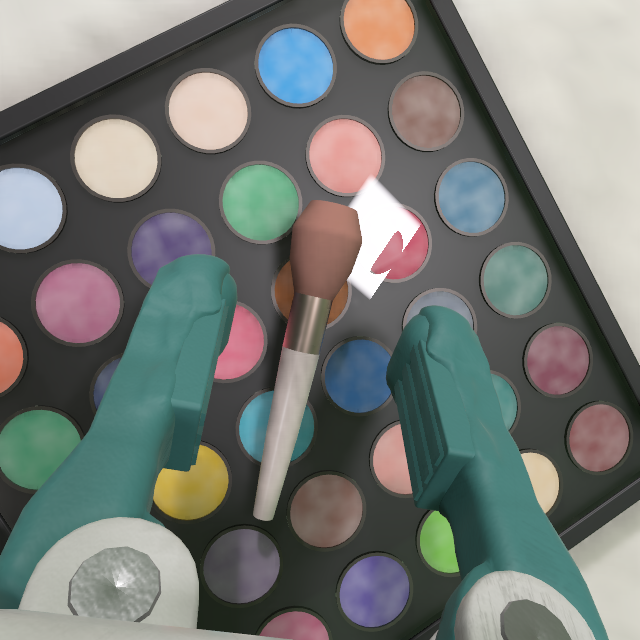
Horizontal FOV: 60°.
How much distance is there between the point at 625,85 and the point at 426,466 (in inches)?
5.91

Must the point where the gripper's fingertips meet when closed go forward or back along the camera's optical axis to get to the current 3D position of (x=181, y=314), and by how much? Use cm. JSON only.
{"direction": "back", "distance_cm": 2.2}

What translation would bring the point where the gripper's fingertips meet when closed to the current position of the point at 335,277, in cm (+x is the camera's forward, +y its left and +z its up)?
(1.2, -0.5, 1.2)

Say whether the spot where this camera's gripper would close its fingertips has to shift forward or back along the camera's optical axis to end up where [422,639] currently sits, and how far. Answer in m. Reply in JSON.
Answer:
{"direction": "forward", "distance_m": 0.031}

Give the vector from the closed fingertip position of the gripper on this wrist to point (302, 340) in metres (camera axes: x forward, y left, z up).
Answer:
(0.013, 0.003, -0.004)

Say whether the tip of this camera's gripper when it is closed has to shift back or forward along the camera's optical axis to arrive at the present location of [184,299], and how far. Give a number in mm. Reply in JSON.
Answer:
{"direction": "back", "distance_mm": 20}

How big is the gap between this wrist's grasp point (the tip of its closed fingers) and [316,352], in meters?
0.017

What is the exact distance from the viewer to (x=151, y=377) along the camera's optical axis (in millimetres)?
87

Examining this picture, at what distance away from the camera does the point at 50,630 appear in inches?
1.67

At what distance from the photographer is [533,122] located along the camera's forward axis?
0.561ft

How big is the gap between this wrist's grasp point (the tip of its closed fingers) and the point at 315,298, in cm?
1.4

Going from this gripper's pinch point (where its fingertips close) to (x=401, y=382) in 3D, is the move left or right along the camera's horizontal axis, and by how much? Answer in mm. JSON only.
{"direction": "right", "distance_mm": 19}

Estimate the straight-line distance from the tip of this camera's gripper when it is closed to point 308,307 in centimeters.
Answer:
1.4

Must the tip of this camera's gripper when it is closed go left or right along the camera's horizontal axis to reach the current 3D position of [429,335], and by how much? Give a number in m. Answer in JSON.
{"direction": "right", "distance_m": 0.023}

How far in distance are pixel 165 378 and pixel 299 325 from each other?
54 mm

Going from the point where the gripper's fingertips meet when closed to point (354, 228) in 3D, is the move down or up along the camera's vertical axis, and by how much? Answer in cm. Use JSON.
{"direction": "up", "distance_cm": 2.4}

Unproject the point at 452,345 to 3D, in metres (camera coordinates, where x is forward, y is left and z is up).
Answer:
(0.112, -0.027, -0.005)

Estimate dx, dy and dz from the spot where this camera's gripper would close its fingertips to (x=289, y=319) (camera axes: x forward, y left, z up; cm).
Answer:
(1.6, 0.7, 0.2)

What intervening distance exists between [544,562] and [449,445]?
0.022 m

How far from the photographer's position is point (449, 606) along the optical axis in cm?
7.8
